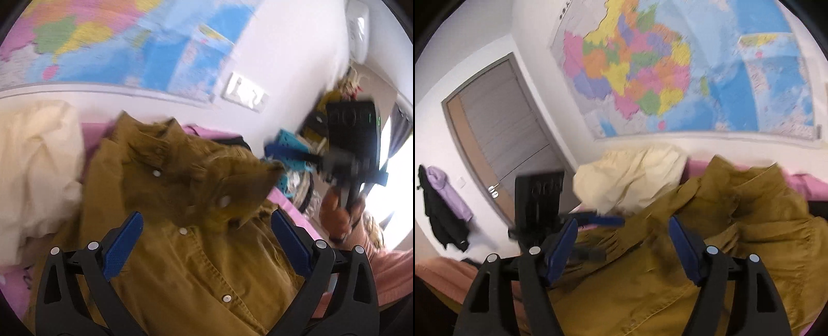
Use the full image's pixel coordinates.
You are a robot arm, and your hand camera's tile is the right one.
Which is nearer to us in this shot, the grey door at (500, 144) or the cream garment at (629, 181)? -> cream garment
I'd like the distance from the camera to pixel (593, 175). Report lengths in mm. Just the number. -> 510
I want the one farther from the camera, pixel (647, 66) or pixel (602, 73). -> pixel (602, 73)
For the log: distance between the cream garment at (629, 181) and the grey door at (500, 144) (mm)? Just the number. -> 1322
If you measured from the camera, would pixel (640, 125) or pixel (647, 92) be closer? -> pixel (647, 92)
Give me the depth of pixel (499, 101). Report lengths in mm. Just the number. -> 995
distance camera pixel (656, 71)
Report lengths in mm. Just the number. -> 322
